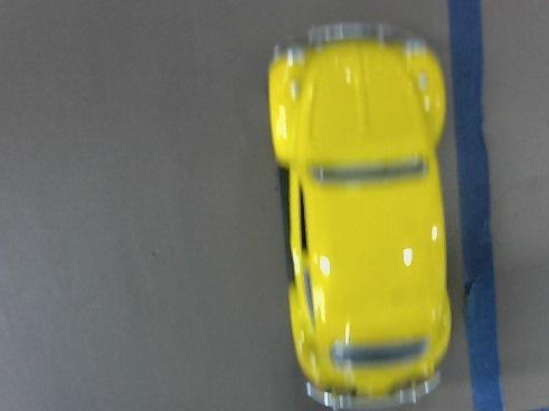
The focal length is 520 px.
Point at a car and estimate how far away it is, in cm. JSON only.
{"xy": [358, 101], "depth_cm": 12.3}
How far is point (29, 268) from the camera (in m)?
0.158
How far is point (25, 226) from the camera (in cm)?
15.6
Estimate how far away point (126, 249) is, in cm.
15.9
